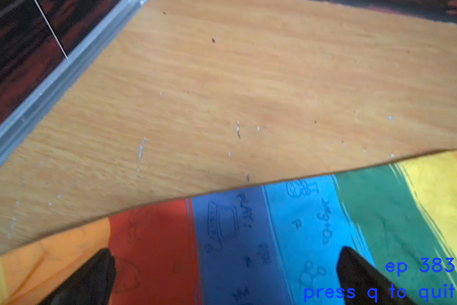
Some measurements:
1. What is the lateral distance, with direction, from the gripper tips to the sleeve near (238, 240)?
15 millimetres to the right.
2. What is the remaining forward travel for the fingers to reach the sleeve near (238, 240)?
38 millimetres.
